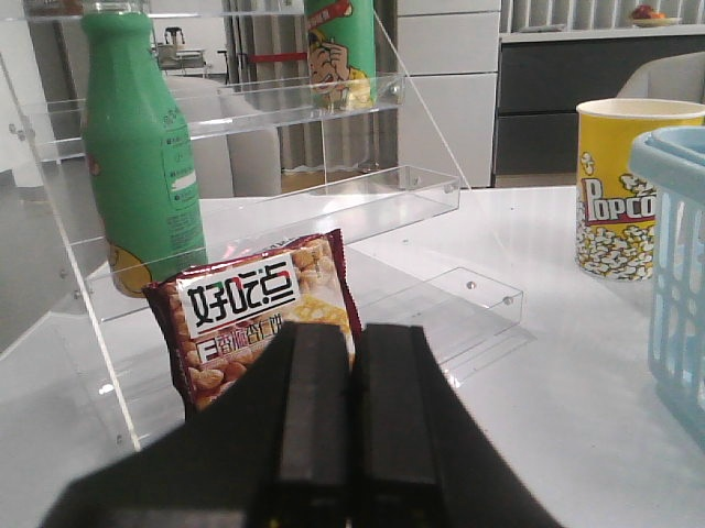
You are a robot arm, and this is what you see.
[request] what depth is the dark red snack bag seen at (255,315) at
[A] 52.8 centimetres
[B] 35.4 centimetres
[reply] B
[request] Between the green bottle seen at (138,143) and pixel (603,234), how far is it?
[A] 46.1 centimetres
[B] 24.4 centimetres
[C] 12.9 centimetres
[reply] A
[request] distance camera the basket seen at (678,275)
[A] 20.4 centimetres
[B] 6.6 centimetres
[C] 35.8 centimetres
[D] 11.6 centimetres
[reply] C
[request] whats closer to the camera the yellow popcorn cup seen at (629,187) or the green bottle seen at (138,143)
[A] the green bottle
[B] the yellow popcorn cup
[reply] A
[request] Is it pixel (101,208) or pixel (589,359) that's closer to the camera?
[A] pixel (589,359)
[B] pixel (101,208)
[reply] B
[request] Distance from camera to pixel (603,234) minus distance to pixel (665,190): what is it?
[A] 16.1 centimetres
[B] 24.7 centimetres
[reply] B
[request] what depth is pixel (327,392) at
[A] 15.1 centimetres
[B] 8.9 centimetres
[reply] B
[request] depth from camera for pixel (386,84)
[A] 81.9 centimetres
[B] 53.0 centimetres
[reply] B
